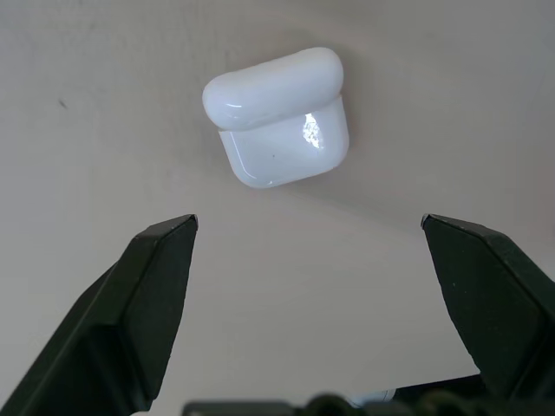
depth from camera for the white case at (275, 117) 11.7 cm
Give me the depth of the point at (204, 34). 12.0 cm
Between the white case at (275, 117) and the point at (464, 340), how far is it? 8.6 cm
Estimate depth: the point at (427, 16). 12.1 cm
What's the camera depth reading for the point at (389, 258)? 16.7 cm
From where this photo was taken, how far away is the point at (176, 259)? 8.4 cm
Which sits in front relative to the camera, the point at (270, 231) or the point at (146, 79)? The point at (146, 79)
